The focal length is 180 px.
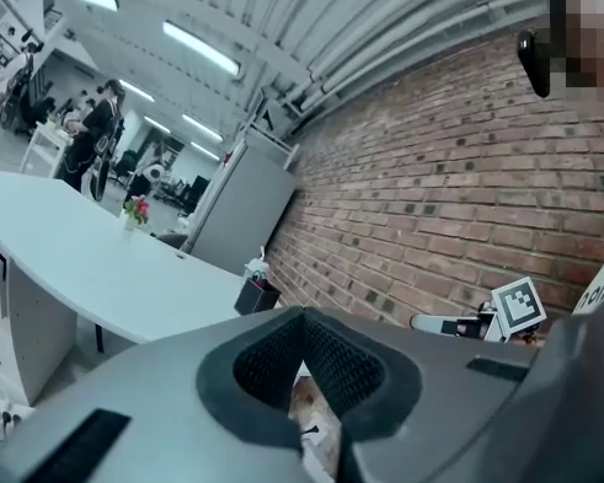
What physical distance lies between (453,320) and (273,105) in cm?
292.8

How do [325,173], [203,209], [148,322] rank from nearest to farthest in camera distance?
[148,322]
[203,209]
[325,173]

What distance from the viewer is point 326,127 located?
172.8 centimetres

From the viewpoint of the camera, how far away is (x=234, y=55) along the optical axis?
1769 millimetres

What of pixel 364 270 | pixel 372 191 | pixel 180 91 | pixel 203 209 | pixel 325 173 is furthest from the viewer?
pixel 180 91

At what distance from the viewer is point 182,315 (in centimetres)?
42.0

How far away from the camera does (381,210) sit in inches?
29.80

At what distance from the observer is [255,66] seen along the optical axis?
192.7 cm

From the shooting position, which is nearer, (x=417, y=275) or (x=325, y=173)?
(x=417, y=275)

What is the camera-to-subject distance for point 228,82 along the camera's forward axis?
2.47 metres

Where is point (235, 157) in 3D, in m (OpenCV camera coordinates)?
(-0.480, -0.593, 1.200)

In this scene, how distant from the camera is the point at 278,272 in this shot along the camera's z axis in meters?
1.26

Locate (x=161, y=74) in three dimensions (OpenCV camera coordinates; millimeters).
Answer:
(-3096, -3529, 2462)

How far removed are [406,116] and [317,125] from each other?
4.742ft

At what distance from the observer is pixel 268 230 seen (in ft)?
4.75

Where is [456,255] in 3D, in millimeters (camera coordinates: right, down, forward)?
(451, 52, 456)

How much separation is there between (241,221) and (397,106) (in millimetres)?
1332

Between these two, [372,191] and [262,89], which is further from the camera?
[262,89]

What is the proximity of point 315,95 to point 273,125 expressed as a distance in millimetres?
1240

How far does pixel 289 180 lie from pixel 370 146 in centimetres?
69.1

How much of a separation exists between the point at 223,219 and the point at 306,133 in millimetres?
1748

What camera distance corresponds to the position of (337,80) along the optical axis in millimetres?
1337

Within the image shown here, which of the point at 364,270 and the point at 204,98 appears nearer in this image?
the point at 364,270
